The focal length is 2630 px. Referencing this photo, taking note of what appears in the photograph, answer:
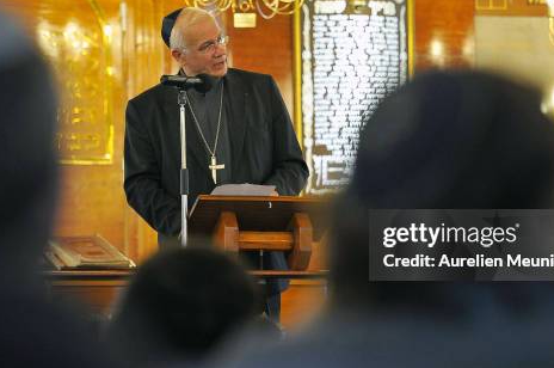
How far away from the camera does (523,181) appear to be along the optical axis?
2271 millimetres

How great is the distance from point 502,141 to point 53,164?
1.33 ft

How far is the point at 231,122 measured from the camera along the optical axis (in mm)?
8928

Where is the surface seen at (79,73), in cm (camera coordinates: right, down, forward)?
(-146, -82, 1948)

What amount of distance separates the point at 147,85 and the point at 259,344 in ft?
56.1

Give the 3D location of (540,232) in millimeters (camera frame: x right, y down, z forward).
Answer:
(250, 46, 2495)

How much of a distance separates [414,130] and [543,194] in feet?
0.48

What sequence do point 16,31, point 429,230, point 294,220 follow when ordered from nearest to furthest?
point 16,31, point 429,230, point 294,220

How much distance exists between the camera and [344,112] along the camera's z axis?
68.5ft

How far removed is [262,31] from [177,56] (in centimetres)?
1232

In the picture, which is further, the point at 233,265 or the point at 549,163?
the point at 233,265

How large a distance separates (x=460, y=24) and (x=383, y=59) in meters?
1.40

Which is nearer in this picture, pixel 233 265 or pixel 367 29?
pixel 233 265

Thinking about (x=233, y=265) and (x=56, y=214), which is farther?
(x=233, y=265)

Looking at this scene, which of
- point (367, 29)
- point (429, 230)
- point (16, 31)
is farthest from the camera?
point (367, 29)

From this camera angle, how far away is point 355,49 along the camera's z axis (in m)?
20.8

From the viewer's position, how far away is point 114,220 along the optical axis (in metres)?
19.3

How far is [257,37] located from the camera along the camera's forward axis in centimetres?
2146

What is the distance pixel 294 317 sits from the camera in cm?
1033

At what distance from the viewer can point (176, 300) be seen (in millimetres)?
2553

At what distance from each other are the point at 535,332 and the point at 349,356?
0.17 meters

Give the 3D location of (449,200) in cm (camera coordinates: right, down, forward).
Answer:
(15, 1, 230)

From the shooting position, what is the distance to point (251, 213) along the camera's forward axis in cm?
798
